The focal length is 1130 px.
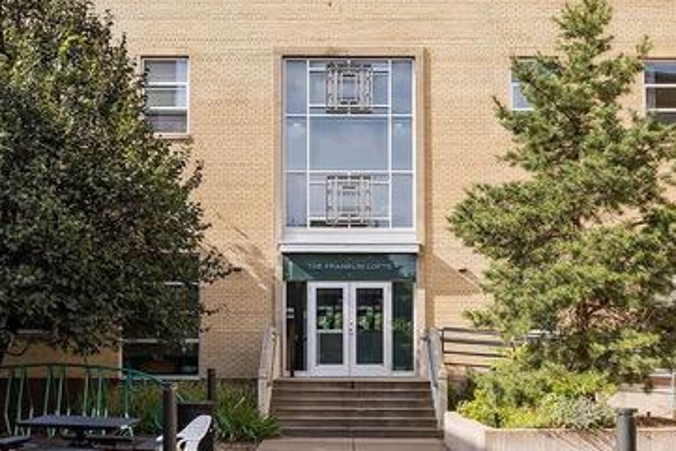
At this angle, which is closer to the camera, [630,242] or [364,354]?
[630,242]

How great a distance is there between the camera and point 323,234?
944 inches

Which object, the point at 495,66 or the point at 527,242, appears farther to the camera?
the point at 495,66

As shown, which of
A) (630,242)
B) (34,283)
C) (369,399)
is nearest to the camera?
(630,242)

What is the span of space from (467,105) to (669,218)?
34.2 ft

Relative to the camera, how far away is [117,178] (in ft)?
55.5

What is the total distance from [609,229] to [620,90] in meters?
2.20

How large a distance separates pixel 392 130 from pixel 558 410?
11.7 meters

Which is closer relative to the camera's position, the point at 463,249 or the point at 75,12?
the point at 75,12

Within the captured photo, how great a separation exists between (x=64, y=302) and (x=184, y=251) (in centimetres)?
353

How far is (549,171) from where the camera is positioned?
49.5 feet

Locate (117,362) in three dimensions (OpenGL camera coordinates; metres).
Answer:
(-4.50, -2.79, -23.02)

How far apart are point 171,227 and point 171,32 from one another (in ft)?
25.0

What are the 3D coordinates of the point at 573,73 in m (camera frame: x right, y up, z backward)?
(3.14, 2.02, -14.99)

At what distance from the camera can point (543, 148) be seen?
15.1 meters

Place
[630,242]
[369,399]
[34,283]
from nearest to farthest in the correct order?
[630,242] → [34,283] → [369,399]

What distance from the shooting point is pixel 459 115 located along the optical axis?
78.9 ft

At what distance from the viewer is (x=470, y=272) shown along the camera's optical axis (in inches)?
930

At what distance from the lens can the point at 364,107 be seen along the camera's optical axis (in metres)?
24.4

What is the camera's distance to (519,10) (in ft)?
79.7

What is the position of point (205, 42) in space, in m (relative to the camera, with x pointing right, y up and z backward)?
(-2.85, 3.94, -24.29)

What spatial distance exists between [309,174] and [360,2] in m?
3.87

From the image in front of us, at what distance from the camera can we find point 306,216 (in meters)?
24.2
